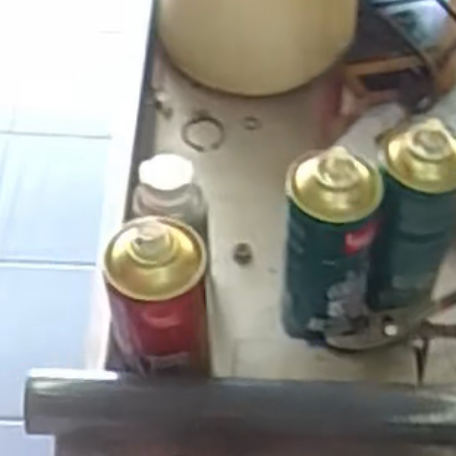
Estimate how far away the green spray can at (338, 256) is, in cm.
67.8
